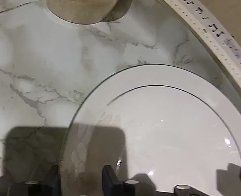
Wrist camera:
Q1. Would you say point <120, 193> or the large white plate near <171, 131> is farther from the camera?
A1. the large white plate near <171, 131>

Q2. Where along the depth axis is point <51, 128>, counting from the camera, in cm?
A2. roughly 18.7 cm

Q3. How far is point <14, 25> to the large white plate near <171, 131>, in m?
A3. roughly 0.189 m

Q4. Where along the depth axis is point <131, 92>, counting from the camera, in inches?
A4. roughly 7.6 in

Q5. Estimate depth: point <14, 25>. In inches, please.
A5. roughly 8.8 in

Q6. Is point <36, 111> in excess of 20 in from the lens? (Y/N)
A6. N

